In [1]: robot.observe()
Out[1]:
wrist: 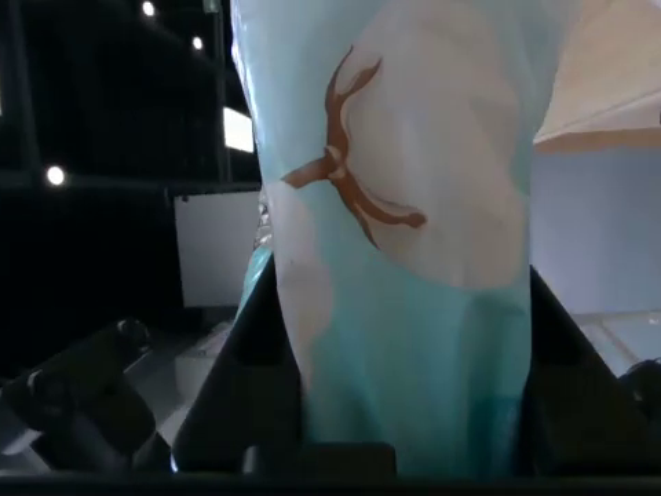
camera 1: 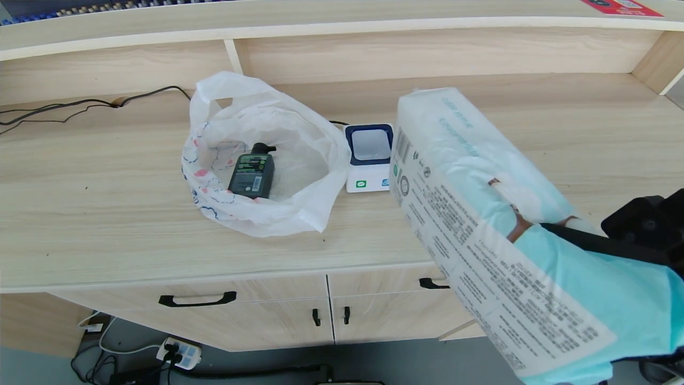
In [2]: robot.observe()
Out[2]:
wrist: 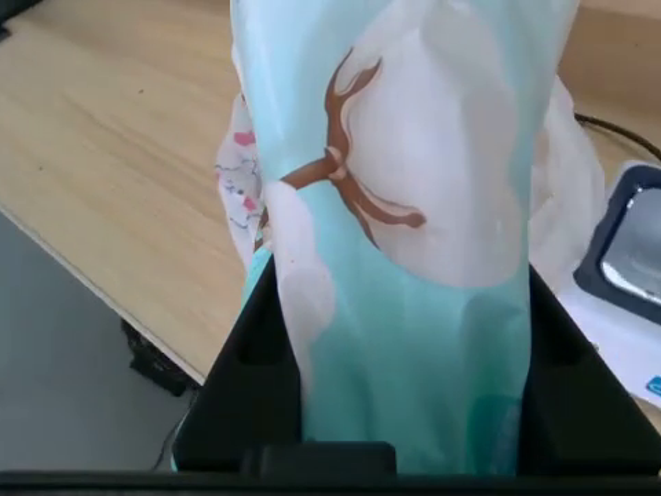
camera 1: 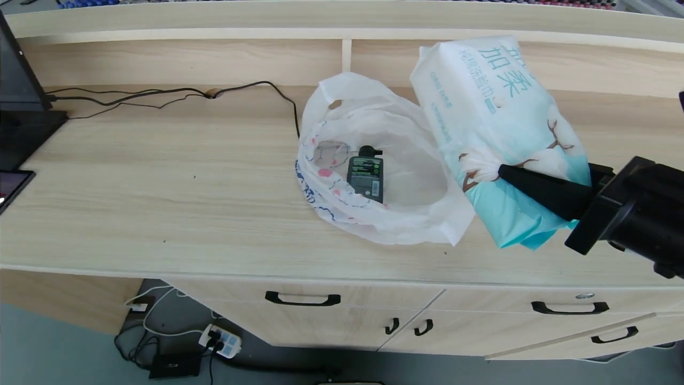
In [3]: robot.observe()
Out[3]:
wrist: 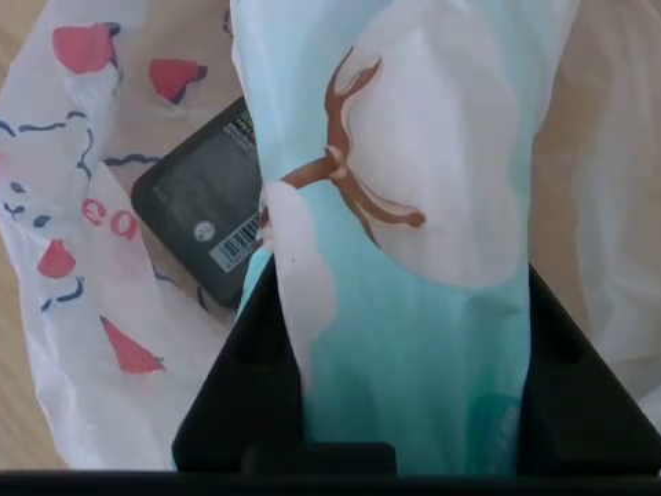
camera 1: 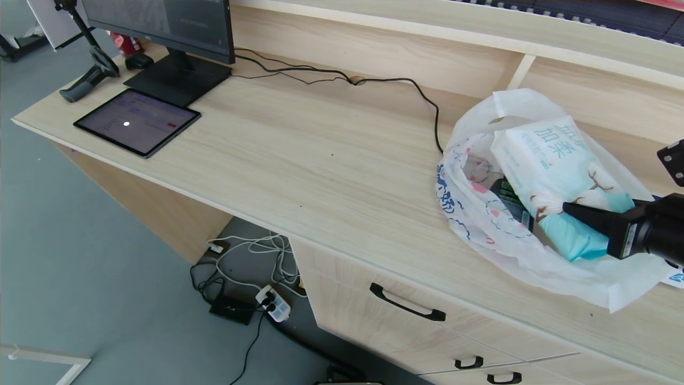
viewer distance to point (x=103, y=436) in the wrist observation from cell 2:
131 centimeters
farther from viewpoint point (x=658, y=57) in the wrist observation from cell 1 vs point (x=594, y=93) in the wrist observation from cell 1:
point (x=594, y=93) in the wrist observation from cell 1
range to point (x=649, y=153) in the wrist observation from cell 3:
16 centimeters
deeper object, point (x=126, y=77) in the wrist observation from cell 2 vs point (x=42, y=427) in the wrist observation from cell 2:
point (x=42, y=427) in the wrist observation from cell 2
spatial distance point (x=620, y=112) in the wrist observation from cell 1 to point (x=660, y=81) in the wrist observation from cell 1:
11 centimeters
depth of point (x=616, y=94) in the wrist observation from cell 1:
45 centimeters
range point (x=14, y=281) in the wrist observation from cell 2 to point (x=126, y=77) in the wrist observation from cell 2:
144 centimeters
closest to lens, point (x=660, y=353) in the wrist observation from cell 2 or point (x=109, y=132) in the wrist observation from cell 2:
point (x=660, y=353) in the wrist observation from cell 2
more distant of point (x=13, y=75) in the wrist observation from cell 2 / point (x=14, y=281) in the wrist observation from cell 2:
point (x=14, y=281) in the wrist observation from cell 2
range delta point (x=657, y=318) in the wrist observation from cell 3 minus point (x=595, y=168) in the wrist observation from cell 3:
-3 centimeters
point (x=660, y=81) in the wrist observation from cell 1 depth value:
37 centimeters
